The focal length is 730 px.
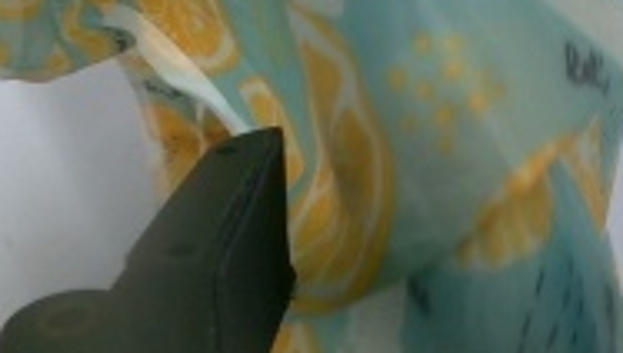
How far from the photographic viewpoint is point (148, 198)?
34.8cm

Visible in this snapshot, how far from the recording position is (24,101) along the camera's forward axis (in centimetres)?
35.6

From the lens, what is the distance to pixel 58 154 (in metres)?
0.354

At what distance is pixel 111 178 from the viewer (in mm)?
351
